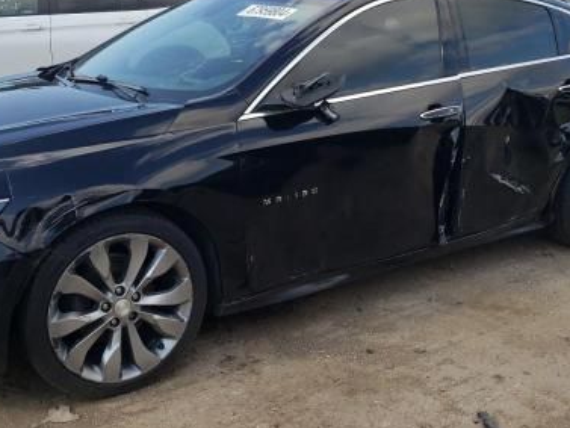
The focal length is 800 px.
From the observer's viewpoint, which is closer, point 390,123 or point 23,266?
point 23,266

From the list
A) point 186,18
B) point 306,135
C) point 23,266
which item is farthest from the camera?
point 186,18

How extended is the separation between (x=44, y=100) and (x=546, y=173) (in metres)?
2.74

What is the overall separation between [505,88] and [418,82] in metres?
0.60

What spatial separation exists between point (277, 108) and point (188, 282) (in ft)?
2.71

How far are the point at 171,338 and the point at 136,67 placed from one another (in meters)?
1.44

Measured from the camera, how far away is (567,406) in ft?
10.6

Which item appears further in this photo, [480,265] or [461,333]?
[480,265]

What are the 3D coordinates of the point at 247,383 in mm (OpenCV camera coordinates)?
(-159, 701, 3353)

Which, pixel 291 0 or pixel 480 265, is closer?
pixel 291 0

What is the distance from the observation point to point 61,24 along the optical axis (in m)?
7.74

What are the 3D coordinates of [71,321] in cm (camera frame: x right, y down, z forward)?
(-80, 40, 298)

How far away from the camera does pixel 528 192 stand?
446 centimetres

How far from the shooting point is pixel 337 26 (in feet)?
12.1

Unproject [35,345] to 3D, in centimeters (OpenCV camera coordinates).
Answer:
(-91, 48, 292)

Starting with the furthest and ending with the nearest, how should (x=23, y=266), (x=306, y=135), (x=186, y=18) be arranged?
1. (x=186, y=18)
2. (x=306, y=135)
3. (x=23, y=266)

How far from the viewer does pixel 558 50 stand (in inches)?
180

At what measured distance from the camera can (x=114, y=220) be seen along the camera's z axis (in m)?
3.00

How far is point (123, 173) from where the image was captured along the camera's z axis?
2998mm

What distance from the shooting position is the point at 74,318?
299 cm

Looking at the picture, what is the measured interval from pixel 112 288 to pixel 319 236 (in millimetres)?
999

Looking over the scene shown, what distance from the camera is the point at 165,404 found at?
3.17 meters

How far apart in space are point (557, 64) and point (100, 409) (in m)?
3.09
